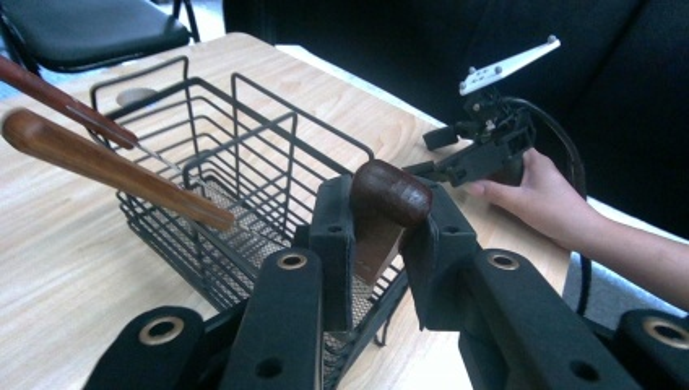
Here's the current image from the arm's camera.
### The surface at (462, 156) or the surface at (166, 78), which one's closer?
The surface at (462, 156).

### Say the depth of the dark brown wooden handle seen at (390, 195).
84 millimetres.

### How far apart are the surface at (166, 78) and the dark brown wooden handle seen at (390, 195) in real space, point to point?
490 millimetres.

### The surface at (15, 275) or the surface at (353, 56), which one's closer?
The surface at (15, 275).

